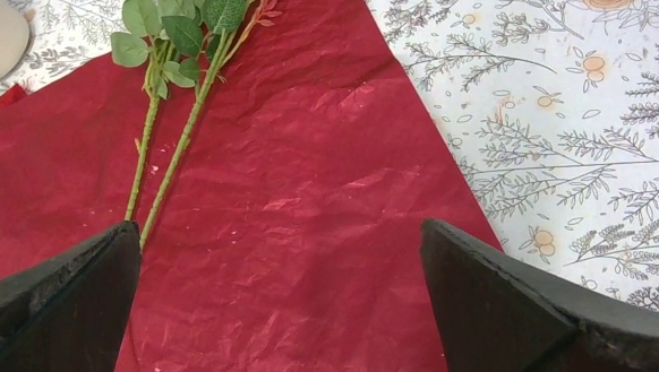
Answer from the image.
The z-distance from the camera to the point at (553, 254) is 31.8 centimeters.
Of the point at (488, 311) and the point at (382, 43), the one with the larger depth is the point at (382, 43).
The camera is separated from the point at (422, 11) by 40.1 centimeters.
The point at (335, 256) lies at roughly 34.9 centimeters from the camera.
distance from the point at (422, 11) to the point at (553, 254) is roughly 21.1 centimeters
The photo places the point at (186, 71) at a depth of 40.1 centimeters.
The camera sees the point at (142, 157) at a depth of 40.5 centimeters.
